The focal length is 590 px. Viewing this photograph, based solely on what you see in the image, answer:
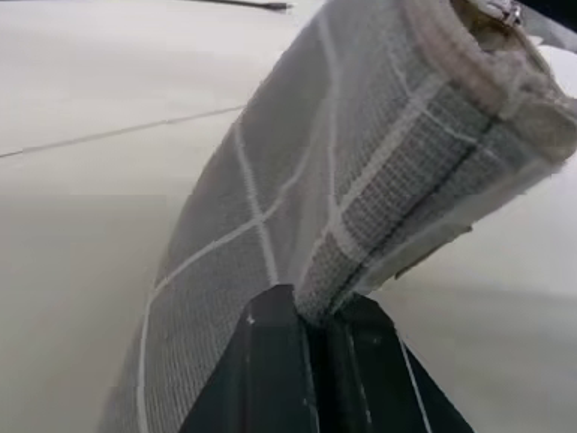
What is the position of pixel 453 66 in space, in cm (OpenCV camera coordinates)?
(1.8, -1.6, 6.7)

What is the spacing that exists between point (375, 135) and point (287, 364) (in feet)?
0.096

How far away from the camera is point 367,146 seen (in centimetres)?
7.3

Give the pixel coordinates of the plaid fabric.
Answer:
(337, 149)

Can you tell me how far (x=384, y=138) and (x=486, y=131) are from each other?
0.012 meters

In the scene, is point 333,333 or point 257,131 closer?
point 333,333

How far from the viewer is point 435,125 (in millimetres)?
66

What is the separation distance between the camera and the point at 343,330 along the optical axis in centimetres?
7.1

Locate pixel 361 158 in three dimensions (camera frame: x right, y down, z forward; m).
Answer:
(0.009, -0.007, 0.073)

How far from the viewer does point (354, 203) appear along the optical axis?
7.3 cm

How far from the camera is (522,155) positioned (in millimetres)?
64

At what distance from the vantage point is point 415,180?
67 mm

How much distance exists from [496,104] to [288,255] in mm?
66

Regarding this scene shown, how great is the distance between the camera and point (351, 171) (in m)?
0.075

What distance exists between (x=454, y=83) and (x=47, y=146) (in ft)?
0.915

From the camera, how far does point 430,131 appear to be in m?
0.066
